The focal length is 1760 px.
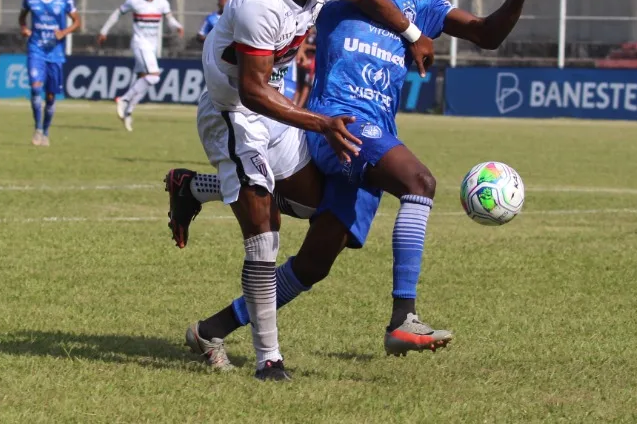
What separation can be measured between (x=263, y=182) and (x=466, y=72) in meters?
31.2

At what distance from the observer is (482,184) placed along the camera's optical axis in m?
7.61

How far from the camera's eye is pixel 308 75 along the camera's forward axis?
2423 cm

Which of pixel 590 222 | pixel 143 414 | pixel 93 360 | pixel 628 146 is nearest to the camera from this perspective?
pixel 143 414

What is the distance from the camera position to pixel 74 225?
1181cm

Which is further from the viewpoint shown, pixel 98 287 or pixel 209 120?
pixel 98 287

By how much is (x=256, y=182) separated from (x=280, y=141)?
11.5 inches

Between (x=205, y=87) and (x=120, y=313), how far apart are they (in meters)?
1.69

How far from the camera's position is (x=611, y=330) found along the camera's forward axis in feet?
25.6

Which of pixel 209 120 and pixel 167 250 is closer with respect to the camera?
pixel 209 120

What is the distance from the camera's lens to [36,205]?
1325 centimetres

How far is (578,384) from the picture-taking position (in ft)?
21.1

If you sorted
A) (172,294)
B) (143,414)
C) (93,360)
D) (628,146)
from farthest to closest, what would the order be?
(628,146) → (172,294) → (93,360) → (143,414)

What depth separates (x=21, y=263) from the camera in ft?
32.1

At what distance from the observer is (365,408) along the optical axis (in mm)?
5920

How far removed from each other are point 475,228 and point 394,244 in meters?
5.47

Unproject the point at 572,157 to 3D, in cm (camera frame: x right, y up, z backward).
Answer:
(312, 67, -2176)

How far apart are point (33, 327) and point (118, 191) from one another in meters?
7.13

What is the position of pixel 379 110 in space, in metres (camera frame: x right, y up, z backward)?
(0.25, 0.42, -7.27)

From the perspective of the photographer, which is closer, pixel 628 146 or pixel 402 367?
pixel 402 367

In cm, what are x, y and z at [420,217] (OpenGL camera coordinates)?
(41, -2, -703)

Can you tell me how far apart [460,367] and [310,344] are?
0.80m

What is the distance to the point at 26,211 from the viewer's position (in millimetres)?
12746
